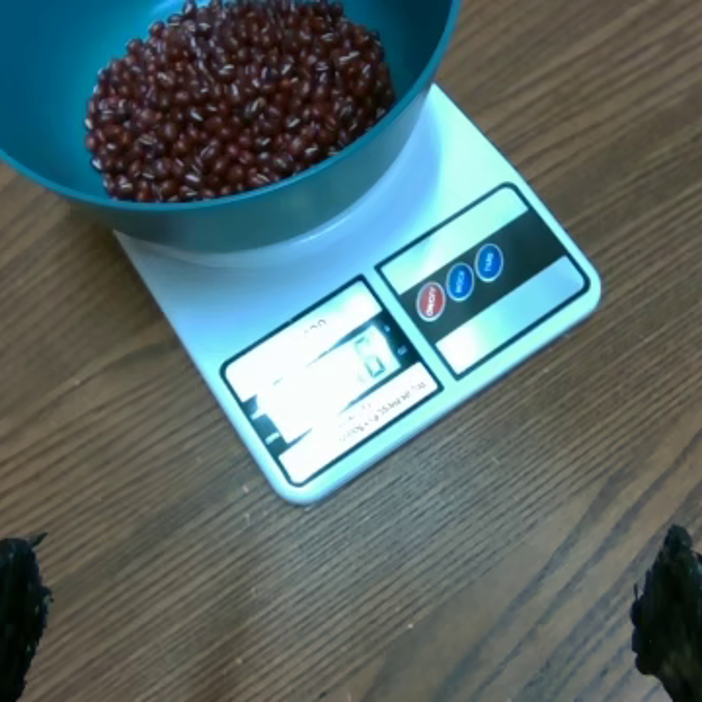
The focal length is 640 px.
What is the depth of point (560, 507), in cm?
23.9
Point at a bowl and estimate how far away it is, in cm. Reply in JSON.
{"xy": [28, 49], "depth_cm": 23.4}
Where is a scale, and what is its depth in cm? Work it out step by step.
Position in the image: (353, 324)
Opposite edges: (204, 378), (517, 173)
Apparent size = sqrt((517 - 204)**2 + (378 - 173)**2) = 374 px
Actual size ~ 15.3 cm
Distance = focal length * actual size / apparent size = 640 * 15.3 / 374 = 26.2 cm
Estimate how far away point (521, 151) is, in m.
0.29
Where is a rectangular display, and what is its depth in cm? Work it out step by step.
Position in the image: (332, 377)
Opposite edges: (256, 429), (401, 330)
Apparent size = sqrt((401 - 256)**2 + (429 - 330)**2) = 176 px
Actual size ~ 6.7 cm
Distance = focal length * actual size / apparent size = 640 * 6.7 / 176 = 24.4 cm
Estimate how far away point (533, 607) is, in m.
0.23
